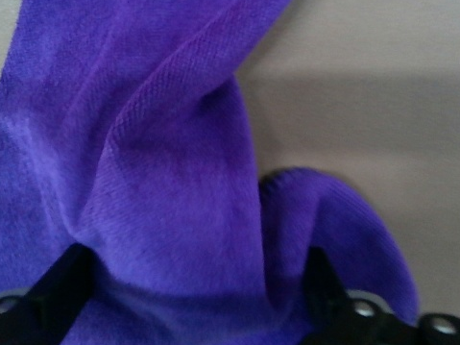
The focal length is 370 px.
The move that takes the tool tip to the purple cloth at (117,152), in its own frame, is two centimetres to the left, five centimetres up and four centimetres back.
